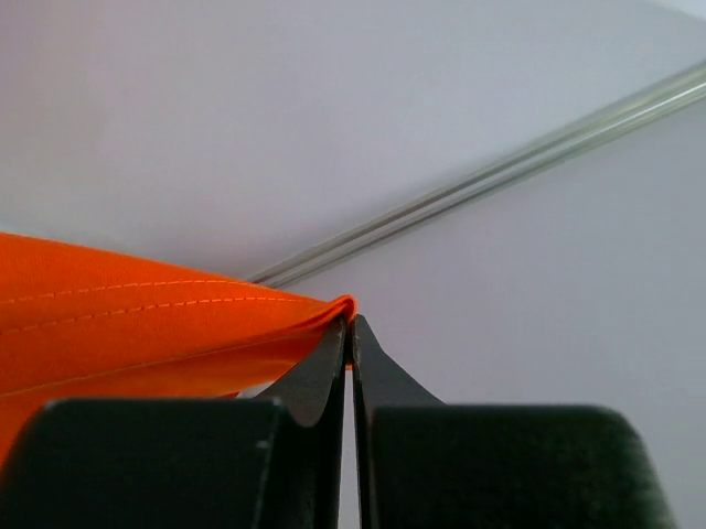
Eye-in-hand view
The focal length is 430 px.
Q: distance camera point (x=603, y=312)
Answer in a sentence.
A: The distance between the lens and point (x=603, y=312) is 47.1 cm.
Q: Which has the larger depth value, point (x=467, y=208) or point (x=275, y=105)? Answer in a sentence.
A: Comparing point (x=467, y=208) with point (x=275, y=105), the object at greater depth is point (x=467, y=208).
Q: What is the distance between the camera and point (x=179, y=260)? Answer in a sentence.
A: Point (x=179, y=260) lies at roughly 65.3 cm from the camera.
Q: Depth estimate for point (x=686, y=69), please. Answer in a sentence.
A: In this image, the depth of point (x=686, y=69) is roughly 48.7 cm.
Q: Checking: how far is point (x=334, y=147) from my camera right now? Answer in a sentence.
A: In camera coordinates, point (x=334, y=147) has a depth of 51.1 cm.
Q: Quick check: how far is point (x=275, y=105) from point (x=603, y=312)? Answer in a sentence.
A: The distance from point (x=275, y=105) to point (x=603, y=312) is 42.0 cm.
